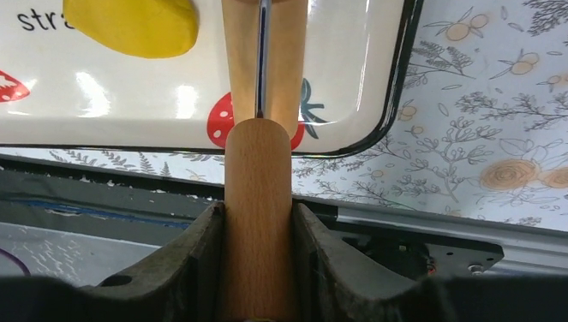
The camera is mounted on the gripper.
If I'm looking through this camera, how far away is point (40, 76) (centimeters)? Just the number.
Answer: 25.2
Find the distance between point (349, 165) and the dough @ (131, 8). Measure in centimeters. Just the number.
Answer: 19.3
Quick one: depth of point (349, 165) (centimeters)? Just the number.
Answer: 30.2
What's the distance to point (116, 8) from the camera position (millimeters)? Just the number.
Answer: 193
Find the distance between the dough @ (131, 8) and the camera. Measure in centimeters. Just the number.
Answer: 19.3
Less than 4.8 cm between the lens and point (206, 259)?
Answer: No
